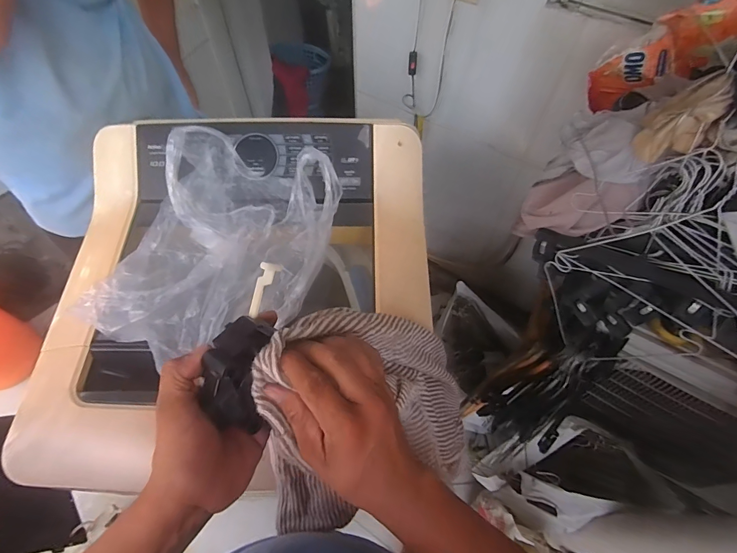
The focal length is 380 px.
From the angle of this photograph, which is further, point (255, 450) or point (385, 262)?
point (385, 262)

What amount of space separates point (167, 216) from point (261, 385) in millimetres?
398

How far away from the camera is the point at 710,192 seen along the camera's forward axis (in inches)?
19.27

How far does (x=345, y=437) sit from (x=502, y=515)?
0.892 m

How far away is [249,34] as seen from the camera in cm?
163.2

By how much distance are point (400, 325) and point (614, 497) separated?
978 millimetres

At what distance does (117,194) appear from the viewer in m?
0.624

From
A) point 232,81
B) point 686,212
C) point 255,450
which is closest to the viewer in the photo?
point 255,450

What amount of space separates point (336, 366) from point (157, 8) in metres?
0.996

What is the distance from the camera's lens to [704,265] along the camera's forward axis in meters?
0.509

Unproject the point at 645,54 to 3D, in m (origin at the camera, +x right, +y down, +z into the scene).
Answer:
(0.468, -0.375, 0.641)

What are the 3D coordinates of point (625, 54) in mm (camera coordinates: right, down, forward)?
(445, -384, 657)

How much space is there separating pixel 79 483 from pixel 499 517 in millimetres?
889

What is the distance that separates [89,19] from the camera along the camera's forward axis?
1.981 ft

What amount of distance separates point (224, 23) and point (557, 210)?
1557 mm

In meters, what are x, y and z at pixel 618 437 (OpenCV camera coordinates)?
(0.642, 0.414, 0.973)

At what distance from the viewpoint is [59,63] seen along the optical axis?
0.581 metres

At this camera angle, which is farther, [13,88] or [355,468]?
[13,88]

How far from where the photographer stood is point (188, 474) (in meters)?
0.264

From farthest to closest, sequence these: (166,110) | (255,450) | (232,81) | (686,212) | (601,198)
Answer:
(232,81)
(166,110)
(601,198)
(686,212)
(255,450)

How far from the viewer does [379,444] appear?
267 mm

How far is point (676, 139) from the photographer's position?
46.8 cm
